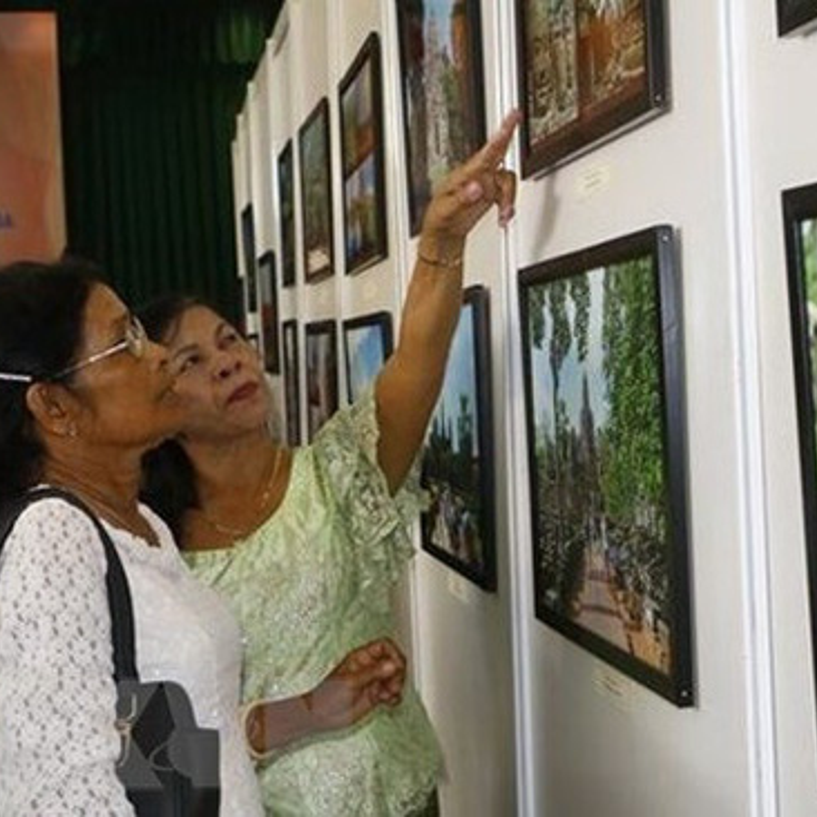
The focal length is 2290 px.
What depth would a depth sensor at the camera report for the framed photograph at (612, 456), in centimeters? about 234 centimetres
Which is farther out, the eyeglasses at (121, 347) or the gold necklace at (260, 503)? the gold necklace
